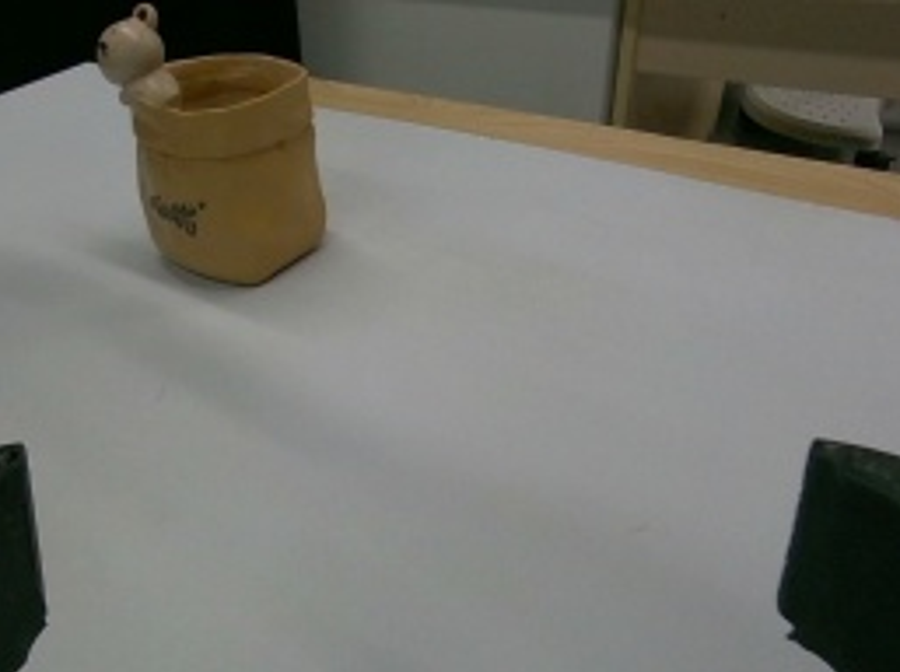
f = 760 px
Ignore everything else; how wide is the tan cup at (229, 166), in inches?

2.9 in.

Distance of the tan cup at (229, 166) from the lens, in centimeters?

30.0 cm.

